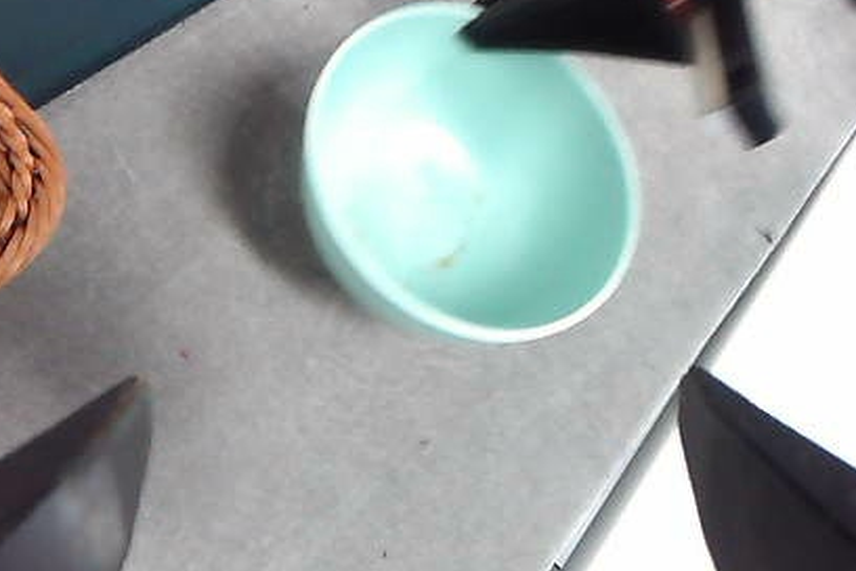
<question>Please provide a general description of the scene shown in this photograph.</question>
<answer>A mint-green bowl with a few brownish marks inside is seen from above, over a grey surface. Dark gripper fingers appear at the lower corners, and another dark, pointed implement reaches over the rim of the bowl from the upper right. Part of an orange-brown woven object is visible at the left edge.</answer>
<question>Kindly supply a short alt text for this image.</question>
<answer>A robotic gripper's view of a mint-green bowl above a grey surface.</answer>
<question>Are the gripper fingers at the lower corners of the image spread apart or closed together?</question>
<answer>Spread apart.</answer>
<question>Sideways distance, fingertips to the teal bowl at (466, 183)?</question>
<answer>Right: 19 mm.</answer>
